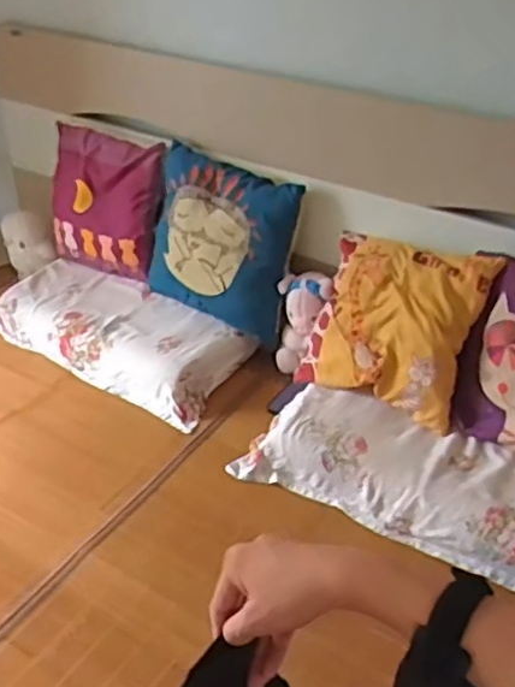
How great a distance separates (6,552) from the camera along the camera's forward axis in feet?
4.196

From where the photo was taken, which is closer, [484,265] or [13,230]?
[484,265]

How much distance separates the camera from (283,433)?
1411 mm

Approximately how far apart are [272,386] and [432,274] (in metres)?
0.466

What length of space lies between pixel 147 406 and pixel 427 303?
620 millimetres

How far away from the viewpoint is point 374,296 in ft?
4.753

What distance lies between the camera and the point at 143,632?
1.138 metres

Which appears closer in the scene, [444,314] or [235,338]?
[444,314]

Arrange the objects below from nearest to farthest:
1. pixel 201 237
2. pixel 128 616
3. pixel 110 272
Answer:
pixel 128 616 < pixel 201 237 < pixel 110 272

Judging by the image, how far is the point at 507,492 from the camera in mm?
1362

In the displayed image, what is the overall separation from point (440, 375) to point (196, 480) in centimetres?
50.1

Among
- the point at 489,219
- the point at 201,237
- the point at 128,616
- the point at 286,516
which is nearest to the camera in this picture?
the point at 128,616

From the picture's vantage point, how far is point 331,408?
4.792ft

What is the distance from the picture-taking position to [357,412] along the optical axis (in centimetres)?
145.5

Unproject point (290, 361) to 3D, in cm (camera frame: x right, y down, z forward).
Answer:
(7.4, 4.4, 166.0)

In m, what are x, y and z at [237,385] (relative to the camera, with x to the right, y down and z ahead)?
(-0.044, 0.098, 1.666)

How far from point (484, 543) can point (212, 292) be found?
0.798 m

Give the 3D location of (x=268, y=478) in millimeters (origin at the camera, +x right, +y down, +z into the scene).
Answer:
(22, 258, 1390)

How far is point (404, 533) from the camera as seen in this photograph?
1.284 metres

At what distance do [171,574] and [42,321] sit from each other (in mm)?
786

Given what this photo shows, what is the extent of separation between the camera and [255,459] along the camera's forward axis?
1.407m

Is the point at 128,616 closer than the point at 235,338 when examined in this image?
Yes

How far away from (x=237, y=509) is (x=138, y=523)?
0.591 ft
